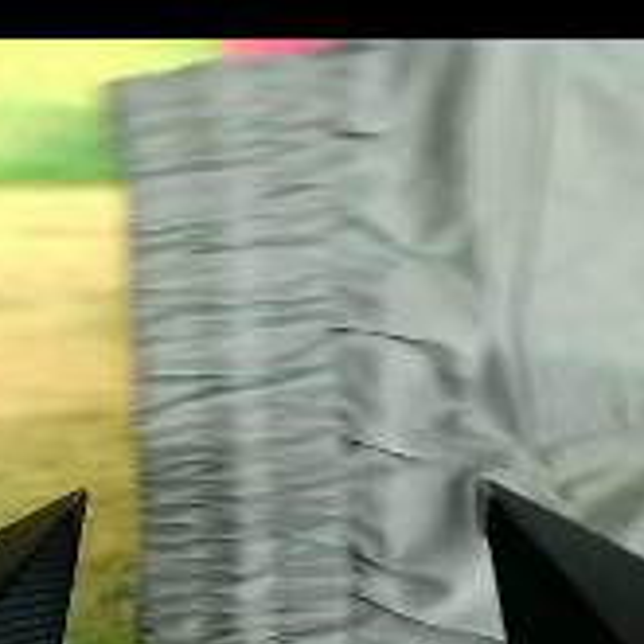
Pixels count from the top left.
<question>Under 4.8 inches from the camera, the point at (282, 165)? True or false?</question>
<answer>False.</answer>
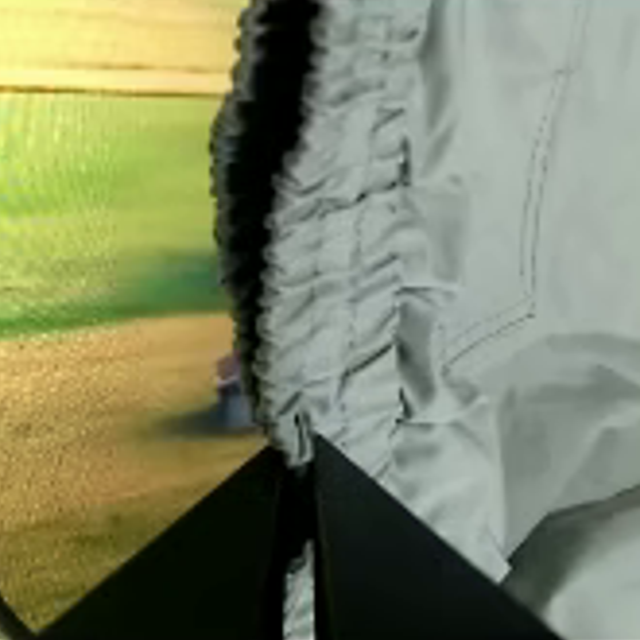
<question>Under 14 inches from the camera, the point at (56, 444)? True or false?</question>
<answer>True.</answer>
